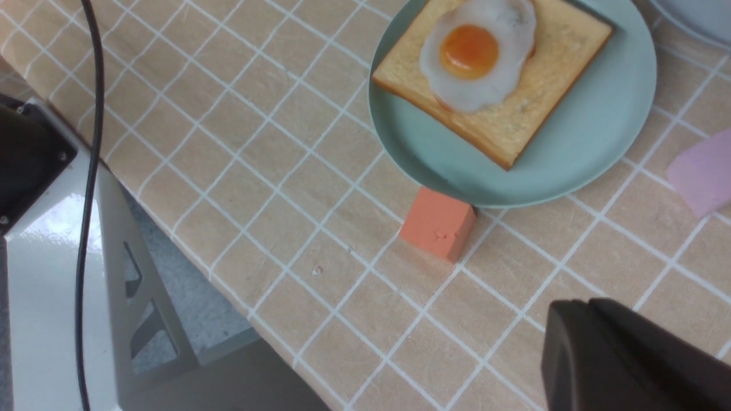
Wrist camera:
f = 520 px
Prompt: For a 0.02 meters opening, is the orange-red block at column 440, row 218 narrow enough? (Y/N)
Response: N

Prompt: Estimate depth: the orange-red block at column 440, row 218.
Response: ~12.6 inches

